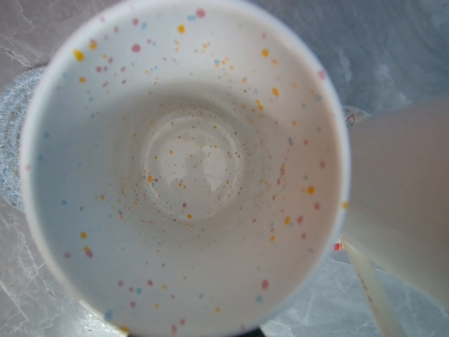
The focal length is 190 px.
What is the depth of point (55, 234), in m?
0.053
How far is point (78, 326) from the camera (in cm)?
15.2
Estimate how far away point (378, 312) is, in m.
0.096
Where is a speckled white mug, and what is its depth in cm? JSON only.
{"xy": [185, 151], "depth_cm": 13.8}
